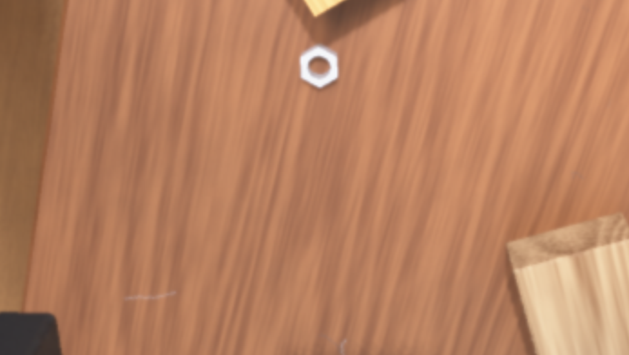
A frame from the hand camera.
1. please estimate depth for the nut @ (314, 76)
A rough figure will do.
385 mm
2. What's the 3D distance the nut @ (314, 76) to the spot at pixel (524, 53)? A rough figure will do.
79 mm
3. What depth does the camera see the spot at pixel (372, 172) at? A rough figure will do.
403 mm
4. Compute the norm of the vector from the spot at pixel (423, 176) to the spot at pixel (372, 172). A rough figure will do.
20 mm
